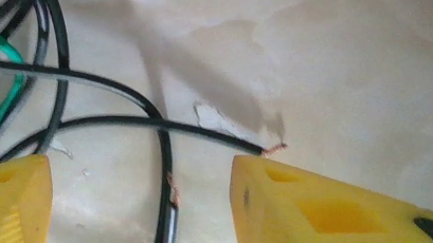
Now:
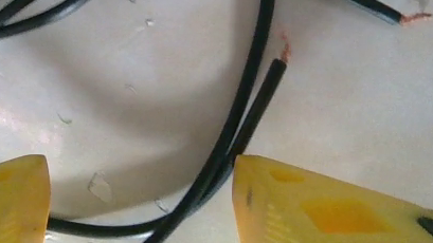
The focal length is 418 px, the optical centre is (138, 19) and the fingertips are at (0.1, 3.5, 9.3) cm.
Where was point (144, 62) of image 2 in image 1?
[87, 204]
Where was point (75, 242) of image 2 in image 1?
out of view
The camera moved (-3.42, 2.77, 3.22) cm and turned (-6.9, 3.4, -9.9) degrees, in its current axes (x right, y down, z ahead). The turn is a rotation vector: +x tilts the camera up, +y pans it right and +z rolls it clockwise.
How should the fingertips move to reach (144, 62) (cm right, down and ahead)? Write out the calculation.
Match in image 1: (87, 204)
Lens distortion: small
Corrected for the turn = (87, 204) rotated by (6.9, -3.4, 9.9) degrees = (39, 135)
Parallax in x = 39 − 144 = -105 px
Pixels from centre = 39 − 138 = -99 px
Depth = (focal length × move right − pixels from centre × move ahead) / parallax = (418 × (-3.42) − (-99) × 3.22) / (-105) = (-1429.56 − (-318.78)) / (-105) = -1110.78 / (-105) = 10.6 cm
Right of the camera = (x − centre x) × depth / focal length = (144 − 138) × 10.6 / 418 = 0.2 cm
Down from the camera = (y − centre y) × depth / focal length = (62 − 19) × 10.6 / 418 = 1.1 cm
Offset = (right, down, depth) − fingertips = (0.2, 1.1, 10.6) − (0.1, 3.5, 9.3) = (0.1, -2.4, 1.3) cm
If I closed now, would that point be between the fingertips? no
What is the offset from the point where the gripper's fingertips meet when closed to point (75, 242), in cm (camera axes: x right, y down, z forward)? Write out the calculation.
Match in image 1: out of view, so can't triangulate
Estimated depth ≈ 11.0 cm
Right of the camera = (x − centre x) × depth / focal length = (75 − 138) × 11.0 / 418 = -1.7 cm
Down from the camera = (y − centre y) × depth / focal length = (242 − 19) × 11.0 / 418 = 5.9 cm
Offset = (right, down, depth) − fingertips = (-1.7, 5.9, 11.0) − (0.1, 3.5, 9.3) = (-1.8, 2.4, 1.7) cm
If I closed now, would that point be between the fingertips? no
